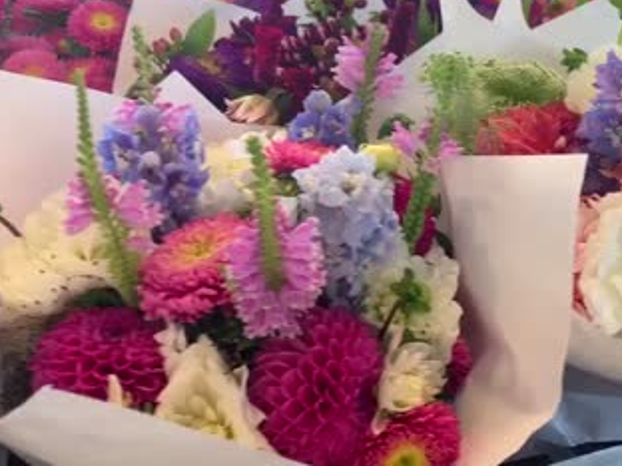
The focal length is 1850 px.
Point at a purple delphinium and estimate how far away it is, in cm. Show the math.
Pixel: (158, 156)
Edge pixels: (122, 104), (194, 212)
Apparent size = √((194 - 122)² + (212 - 104)²) = 130 px
Physical size ≈ 7.5 cm
Distance = focal length × physical size / apparent size = 1850 × 7.5 / 130 = 106.7 cm
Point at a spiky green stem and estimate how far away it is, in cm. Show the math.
Pixel: (104, 206)
Edge pixels: (74, 78), (132, 305)
Apparent size = √((132 - 74)² + (305 - 78)²) = 234 px
Physical size ≈ 13.4 cm
Distance = focal length × physical size / apparent size = 1850 × 13.4 / 234 = 105.9 cm
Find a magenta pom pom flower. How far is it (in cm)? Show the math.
Pixel: (100, 355)
Edge pixels: (34, 353), (162, 359)
Apparent size = √((162 - 34)² + (359 - 353)²) = 128 px
Physical size ≈ 7.2 cm
Distance = focal length × physical size / apparent size = 1850 × 7.2 / 128 = 104.1 cm
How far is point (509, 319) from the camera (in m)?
1.111
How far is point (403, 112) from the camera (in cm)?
125.5
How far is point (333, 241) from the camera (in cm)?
105.4
